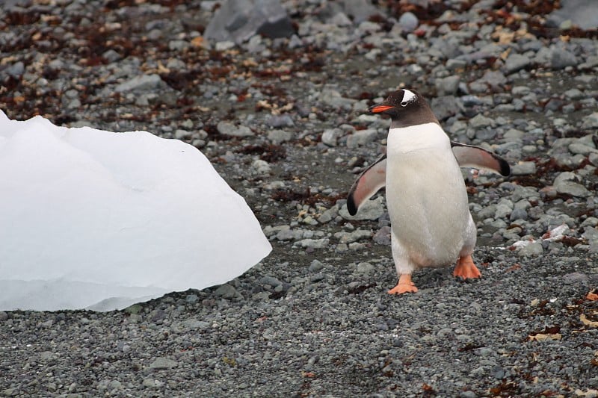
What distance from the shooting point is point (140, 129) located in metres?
20.0

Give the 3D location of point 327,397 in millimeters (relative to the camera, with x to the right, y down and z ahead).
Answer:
(146, 1032, 9305)

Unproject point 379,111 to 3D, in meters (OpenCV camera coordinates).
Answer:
(0.53, -0.58, 11.87)

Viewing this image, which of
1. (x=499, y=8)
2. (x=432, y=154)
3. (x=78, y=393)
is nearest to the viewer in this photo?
(x=78, y=393)

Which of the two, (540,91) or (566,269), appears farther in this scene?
(540,91)

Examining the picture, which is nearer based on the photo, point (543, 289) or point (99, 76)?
point (543, 289)

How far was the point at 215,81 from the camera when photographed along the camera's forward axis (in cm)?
2270

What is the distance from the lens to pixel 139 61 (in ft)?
79.6

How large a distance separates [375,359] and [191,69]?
13.8 meters

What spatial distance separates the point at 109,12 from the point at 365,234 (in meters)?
15.0

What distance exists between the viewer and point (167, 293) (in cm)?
1225

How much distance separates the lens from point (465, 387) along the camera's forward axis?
917 centimetres

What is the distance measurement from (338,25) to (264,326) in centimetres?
1489

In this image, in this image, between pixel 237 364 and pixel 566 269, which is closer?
pixel 237 364

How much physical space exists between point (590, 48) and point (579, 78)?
158cm

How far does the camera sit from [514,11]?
2486 centimetres

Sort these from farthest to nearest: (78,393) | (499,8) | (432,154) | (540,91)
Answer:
(499,8) → (540,91) → (432,154) → (78,393)

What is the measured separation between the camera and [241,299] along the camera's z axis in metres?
12.3

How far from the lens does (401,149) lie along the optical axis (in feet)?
38.9

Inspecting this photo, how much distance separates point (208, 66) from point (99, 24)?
172 inches

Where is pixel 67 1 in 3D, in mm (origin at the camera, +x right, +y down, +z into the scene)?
(-3840, -3276, 29750)

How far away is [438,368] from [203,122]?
11.0m

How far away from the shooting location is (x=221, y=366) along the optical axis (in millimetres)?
10258
